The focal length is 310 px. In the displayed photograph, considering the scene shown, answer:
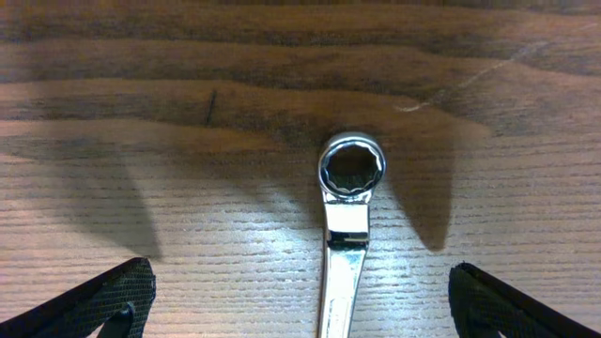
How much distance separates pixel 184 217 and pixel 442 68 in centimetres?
8.9

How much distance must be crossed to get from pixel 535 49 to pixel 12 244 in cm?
17.1

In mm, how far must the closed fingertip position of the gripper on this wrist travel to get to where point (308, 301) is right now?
25

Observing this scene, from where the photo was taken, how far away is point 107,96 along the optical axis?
0.083 metres

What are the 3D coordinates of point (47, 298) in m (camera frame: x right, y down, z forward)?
(-0.095, 0.048, 0.112)

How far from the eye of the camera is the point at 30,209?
9.7 cm

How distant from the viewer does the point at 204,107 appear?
84 millimetres

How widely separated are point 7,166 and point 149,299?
58mm

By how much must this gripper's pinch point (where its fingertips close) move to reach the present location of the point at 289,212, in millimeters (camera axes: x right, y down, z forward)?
(-3, -20, 3)

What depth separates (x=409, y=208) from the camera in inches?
3.88

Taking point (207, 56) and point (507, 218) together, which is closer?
point (207, 56)

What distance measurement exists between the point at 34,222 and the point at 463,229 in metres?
0.142

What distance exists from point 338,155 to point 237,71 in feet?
0.117

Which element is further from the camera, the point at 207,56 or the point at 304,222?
the point at 304,222

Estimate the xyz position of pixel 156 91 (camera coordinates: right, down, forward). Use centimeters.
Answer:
(-4.0, -2.1, 8.2)

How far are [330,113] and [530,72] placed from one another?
5.5 centimetres

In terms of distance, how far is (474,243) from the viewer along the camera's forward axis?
0.342ft

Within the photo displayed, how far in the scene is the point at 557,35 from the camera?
78 millimetres

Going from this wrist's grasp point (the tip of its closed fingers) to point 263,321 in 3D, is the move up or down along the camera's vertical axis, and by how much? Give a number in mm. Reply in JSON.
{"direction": "down", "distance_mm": 25}

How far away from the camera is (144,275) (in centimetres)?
9.1

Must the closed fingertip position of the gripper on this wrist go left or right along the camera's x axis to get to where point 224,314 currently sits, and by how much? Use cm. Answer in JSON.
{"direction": "left", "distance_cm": 2.9}

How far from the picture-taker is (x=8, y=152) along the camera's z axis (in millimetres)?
89

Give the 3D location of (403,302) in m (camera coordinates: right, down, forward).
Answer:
(0.038, 0.050, 0.115)

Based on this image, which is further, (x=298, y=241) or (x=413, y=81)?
(x=298, y=241)

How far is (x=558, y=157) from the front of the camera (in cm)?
9.2
